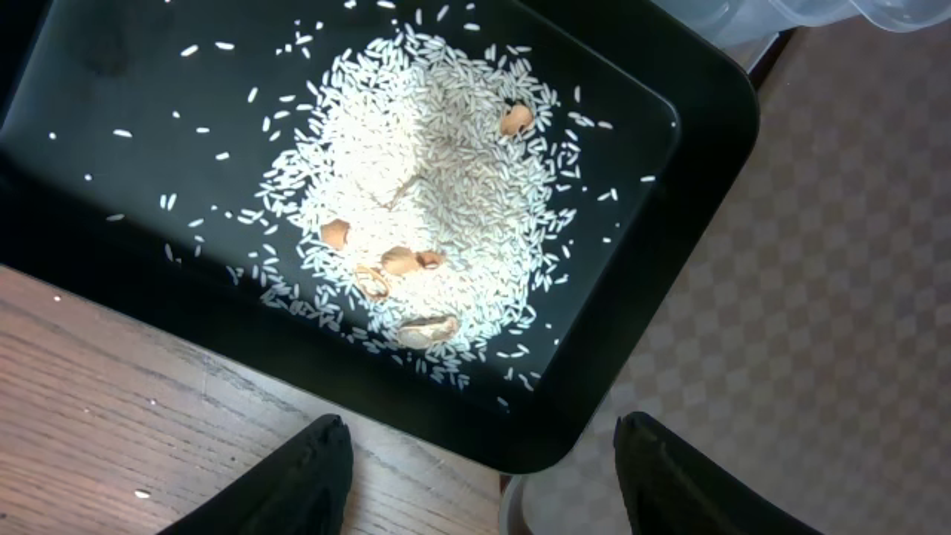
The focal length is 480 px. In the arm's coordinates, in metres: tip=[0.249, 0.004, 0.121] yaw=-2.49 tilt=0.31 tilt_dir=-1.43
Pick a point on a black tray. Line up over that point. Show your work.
Black tray: pixel (97, 76)
Spot straight below the gripper: (433, 292)
Gap right in the image ≈ -0.130 m
Gap up in the image ≈ 0.088 m
Image right, in the arm's axes = (cos(yaw), sin(yaw)) = (cos(-2.49), sin(-2.49)) = (-0.795, -0.606)
Image up, in the arm's axes = (-sin(yaw), cos(yaw)) = (0.606, -0.795)
Move = gap right × image right + gap up × image up = -0.130 × (-0.795, -0.606) + 0.088 × (0.606, -0.795) = (0.157, 0.009) m
Goal = tip + move = (0.249, 0.004) + (0.157, 0.009) = (0.406, 0.013) m
Distance to move = √(0.157² + 0.009²) = 0.157 m
Lined up before the move (within 0.02 m)? 0.157 ≥ 0.02, so no
